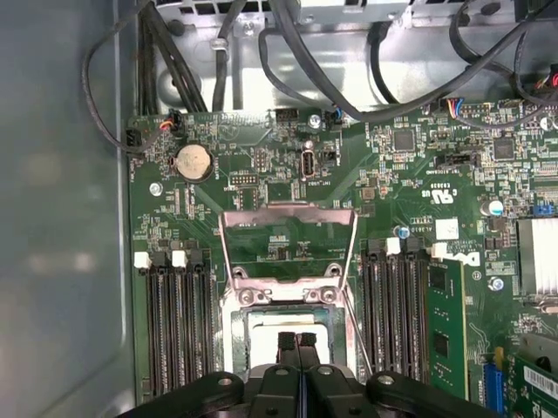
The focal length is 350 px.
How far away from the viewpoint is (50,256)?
0.136 metres

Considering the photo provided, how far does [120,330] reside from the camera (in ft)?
0.625

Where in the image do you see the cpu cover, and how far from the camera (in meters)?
(283, 275), 0.200 meters

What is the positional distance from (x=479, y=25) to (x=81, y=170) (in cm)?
24.8

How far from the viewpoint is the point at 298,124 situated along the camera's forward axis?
0.666 ft

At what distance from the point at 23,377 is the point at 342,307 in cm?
14.7

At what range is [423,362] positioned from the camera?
19.3cm

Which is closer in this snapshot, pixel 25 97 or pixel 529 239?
pixel 25 97

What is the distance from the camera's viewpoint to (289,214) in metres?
0.199

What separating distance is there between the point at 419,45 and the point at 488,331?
0.584 ft

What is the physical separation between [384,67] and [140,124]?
6.05 inches

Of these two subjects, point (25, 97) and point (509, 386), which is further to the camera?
point (509, 386)

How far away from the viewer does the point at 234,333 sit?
19.7 cm

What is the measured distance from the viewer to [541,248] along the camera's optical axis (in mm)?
185

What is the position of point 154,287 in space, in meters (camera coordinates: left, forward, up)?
(0.070, 0.197, -0.043)

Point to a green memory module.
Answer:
[440, 331]

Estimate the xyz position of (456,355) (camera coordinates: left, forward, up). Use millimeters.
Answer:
(-88, 169, -71)

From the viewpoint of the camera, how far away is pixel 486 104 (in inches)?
7.91

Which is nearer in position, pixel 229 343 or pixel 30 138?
pixel 30 138
